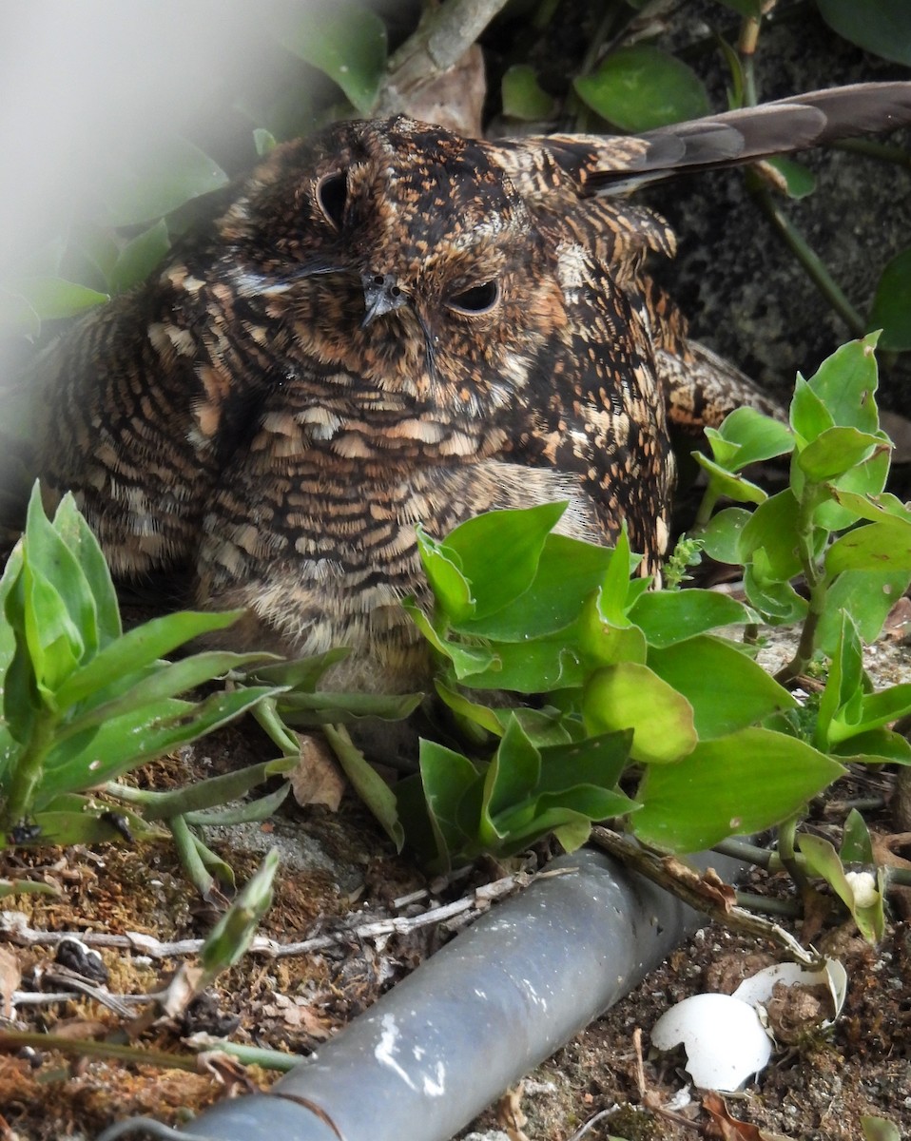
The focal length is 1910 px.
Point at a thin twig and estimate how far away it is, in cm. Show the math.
Pixel: (698, 896)
Edges: (592, 834), (819, 962)
Apparent size = √((819 − 592)² + (962 − 834)²) = 261 px
Physical size ≈ 3.6 cm
Distance = focal length × physical size ÷ apparent size = 1910 × 3.6 ÷ 261 = 26.3 cm
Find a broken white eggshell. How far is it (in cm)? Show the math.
Pixel: (716, 1039)
Edges: (662, 1015), (766, 1063)
Apparent size = √((766 − 662)² + (1063 − 1015)²) = 115 px
Physical size ≈ 1.6 cm
Distance = focal length × physical size ÷ apparent size = 1910 × 1.6 ÷ 115 = 26.6 cm
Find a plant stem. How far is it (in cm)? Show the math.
Pixel: (812, 583)
Edges: (796, 677), (814, 485)
Apparent size = √((814 − 796)² + (677 − 485)²) = 193 px
Physical size ≈ 2.9 cm
Distance = focal length × physical size ÷ apparent size = 1910 × 2.9 ÷ 193 = 28.7 cm
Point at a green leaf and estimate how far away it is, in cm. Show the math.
Pixel: (138, 738)
Edges: (43, 780), (271, 688)
Apparent size = √((271 − 43)² + (780 − 688)²) = 246 px
Physical size ≈ 2.9 cm
Distance = focal length × physical size ÷ apparent size = 1910 × 2.9 ÷ 246 = 22.5 cm
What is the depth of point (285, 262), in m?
0.299
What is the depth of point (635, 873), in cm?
27.3
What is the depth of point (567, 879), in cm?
26.6
